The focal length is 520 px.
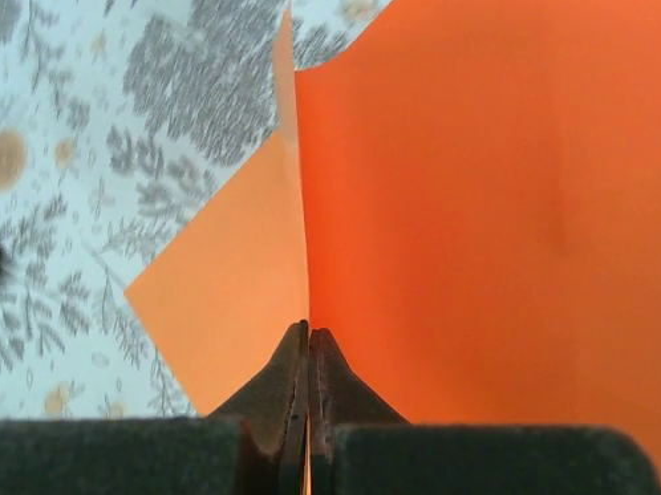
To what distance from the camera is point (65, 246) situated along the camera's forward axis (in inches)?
11.21

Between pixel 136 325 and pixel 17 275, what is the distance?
9.5cm

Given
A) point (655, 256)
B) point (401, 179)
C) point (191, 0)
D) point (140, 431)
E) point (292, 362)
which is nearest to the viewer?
point (140, 431)

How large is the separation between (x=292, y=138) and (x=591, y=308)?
142mm

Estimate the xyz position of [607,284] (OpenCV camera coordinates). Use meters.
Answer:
(0.097, 0.013, 0.183)

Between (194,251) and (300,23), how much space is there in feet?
0.396

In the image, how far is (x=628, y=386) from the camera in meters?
0.175

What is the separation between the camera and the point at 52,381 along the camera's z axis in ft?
0.885

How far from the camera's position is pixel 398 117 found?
8.82 inches

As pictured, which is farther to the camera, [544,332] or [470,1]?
[470,1]

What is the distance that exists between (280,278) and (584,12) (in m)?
0.160

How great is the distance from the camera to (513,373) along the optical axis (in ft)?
0.617

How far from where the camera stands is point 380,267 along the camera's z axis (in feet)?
0.702

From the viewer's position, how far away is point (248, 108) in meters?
0.256

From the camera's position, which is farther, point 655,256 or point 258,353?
point 258,353

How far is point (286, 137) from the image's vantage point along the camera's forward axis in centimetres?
24.3

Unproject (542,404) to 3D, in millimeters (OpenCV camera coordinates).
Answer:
(75, 55, 183)

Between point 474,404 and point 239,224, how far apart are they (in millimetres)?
129

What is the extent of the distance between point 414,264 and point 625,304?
75 mm

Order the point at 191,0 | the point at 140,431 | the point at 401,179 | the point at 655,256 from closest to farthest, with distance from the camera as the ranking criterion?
the point at 140,431 < the point at 655,256 < the point at 401,179 < the point at 191,0

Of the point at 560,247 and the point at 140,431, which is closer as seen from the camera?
the point at 140,431

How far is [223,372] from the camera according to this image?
232 mm

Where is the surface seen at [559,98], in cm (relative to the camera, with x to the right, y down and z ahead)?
(8.7, -5.6, 20.2)
